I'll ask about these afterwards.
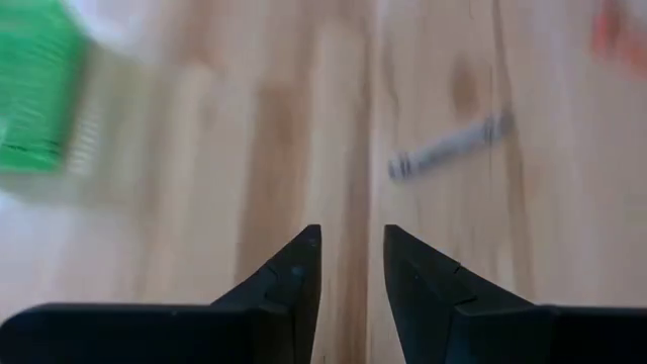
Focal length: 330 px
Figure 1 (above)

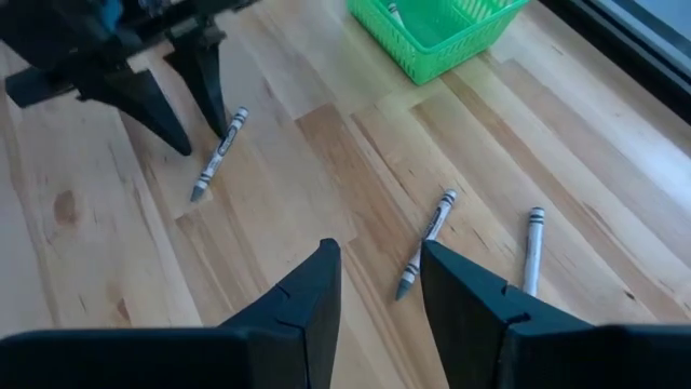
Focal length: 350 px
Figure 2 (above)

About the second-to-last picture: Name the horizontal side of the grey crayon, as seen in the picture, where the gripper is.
Left.
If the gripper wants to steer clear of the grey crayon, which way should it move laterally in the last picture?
Right.
